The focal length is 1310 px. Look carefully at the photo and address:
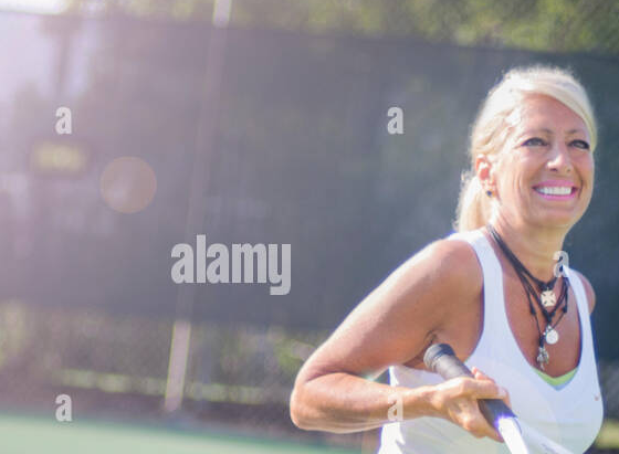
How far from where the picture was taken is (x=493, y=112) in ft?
8.96

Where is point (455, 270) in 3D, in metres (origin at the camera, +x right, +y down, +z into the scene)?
(0.27, 0.08, 2.45)

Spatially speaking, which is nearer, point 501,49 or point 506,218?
point 506,218

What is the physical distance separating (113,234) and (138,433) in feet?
5.06

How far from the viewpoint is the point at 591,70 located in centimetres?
932

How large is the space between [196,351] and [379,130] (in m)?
2.08

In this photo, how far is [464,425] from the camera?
7.25ft

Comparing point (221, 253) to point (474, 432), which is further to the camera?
point (221, 253)

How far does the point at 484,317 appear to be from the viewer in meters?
2.45

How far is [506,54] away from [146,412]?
3.69m

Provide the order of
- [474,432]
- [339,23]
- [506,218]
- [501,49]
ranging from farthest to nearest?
[339,23], [501,49], [506,218], [474,432]

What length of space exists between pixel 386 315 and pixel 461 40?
9235mm

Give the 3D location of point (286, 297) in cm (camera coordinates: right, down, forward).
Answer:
(-16, 51, 937)

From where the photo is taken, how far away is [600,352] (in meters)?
8.97

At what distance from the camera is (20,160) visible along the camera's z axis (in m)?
9.80

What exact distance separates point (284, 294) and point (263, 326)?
0.29 metres

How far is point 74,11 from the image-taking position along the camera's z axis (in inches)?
402

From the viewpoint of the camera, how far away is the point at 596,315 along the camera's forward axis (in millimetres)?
9027

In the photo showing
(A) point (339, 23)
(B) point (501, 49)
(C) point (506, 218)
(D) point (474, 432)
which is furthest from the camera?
(A) point (339, 23)

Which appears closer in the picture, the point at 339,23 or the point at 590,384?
the point at 590,384

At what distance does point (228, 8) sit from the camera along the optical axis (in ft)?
32.8

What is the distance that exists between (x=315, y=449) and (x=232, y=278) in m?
1.38

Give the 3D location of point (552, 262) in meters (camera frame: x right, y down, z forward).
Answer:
(0.49, 0.07, 2.68)
